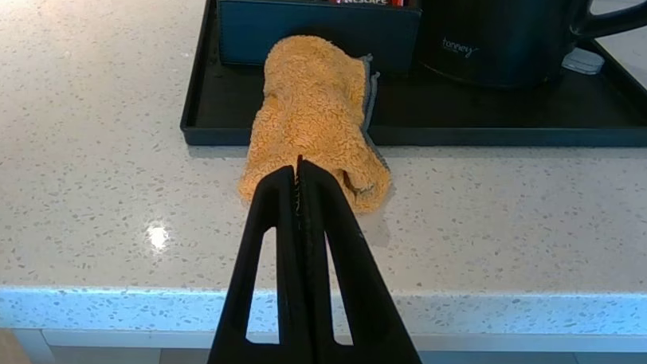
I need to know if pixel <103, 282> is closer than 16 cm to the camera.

No.

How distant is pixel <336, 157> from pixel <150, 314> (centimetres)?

13.3 cm.

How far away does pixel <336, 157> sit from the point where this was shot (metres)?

0.284 m.

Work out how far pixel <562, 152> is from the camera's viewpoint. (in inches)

14.9 in.

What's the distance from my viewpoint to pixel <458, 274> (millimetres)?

287 mm.

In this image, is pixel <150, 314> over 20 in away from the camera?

No.

